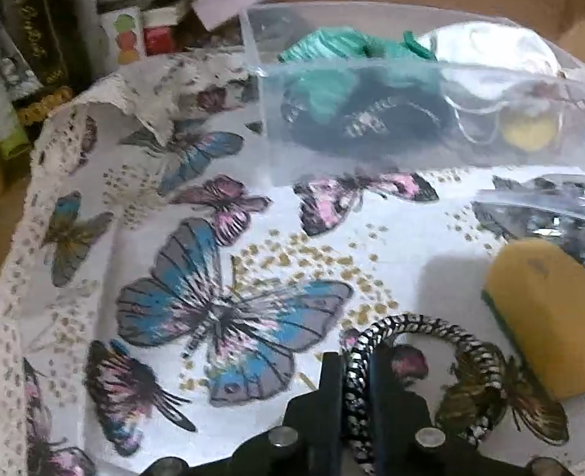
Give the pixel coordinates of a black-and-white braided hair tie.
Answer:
(438, 339)

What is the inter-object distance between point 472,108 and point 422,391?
15.6cm

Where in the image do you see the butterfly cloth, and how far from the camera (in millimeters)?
(211, 296), 154 millimeters

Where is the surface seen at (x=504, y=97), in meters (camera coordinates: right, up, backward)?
(0.118, 0.085, -0.181)

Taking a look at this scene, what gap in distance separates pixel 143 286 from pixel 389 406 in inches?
4.59

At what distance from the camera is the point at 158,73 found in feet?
0.773

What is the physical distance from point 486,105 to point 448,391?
6.25 inches

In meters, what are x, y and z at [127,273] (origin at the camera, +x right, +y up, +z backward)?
(-0.075, -0.015, -0.158)

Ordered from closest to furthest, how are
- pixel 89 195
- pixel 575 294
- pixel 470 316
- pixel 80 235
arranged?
pixel 575 294 < pixel 470 316 < pixel 80 235 < pixel 89 195

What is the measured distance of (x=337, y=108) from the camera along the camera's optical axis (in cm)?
17.8

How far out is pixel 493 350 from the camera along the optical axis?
127 millimetres

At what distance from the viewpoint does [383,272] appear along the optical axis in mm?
161

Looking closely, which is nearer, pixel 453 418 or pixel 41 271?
pixel 453 418

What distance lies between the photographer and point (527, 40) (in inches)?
7.40

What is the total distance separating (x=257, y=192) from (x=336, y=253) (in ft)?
0.193

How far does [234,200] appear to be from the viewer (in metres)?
0.196

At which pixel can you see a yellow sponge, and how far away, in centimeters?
(554, 321), 10.3 centimeters

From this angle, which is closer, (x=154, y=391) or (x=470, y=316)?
(x=154, y=391)

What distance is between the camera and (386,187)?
0.202 meters

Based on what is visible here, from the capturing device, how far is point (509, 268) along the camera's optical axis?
129 mm
